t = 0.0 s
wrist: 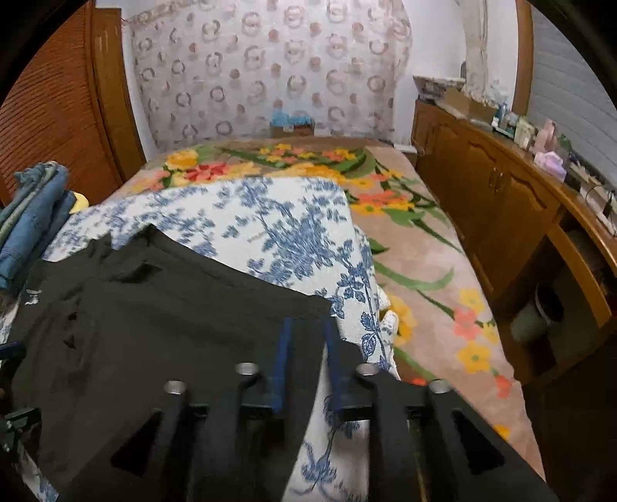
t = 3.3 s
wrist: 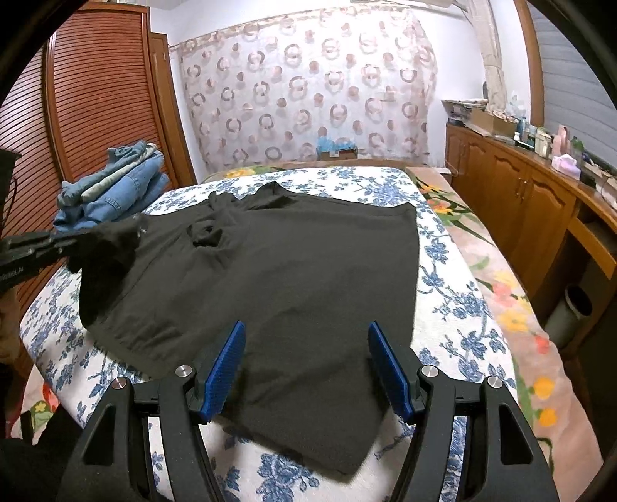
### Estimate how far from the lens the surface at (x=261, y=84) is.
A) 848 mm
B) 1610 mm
B

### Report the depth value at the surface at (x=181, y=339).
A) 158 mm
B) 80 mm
A

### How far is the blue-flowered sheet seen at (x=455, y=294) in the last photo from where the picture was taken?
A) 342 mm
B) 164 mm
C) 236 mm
B

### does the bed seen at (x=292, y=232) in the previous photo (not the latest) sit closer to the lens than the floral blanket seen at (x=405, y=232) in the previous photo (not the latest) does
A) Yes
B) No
A

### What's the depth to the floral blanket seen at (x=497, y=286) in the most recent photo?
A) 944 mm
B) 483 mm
B

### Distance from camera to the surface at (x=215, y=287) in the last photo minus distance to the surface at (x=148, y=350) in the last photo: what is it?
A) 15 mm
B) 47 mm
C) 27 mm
B

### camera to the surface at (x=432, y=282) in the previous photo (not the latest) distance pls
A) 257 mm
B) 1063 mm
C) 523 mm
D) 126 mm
C

